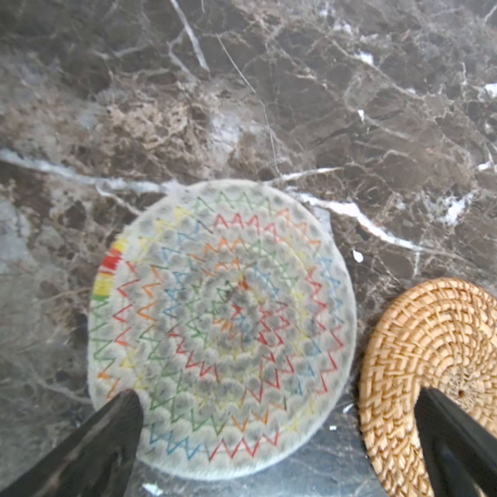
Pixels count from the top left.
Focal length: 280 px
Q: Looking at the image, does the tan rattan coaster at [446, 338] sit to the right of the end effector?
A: Yep.
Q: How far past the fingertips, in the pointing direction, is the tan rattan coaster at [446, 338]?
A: Roughly 4.2 centimetres.
